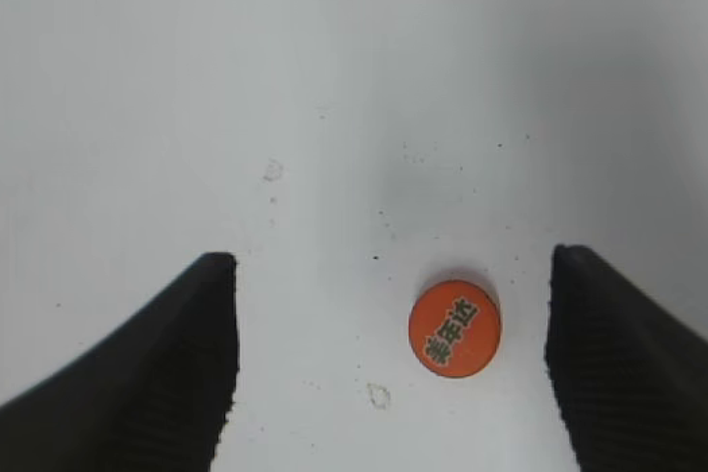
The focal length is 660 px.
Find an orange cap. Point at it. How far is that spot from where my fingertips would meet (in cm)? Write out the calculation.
Where the fingertips would meet: at (394, 299), depth ~ 12.1 cm
Orange cap: at (453, 318), depth ~ 19.8 cm
Forward = object depth - fingertip depth = 19.8 - 12.1 = 7.7 cm
Right of the fingertips ~ 1.7 cm
Down from the fingertips ~ 2.2 cm
Distance = sqrt(forward**2 + right**2 + down**2) = sqrt(7.7**2 + 1.7**2 + 2.2**2) = 8.2 cm
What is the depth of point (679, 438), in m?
0.070
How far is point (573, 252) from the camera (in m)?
0.114
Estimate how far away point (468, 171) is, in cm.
21.8
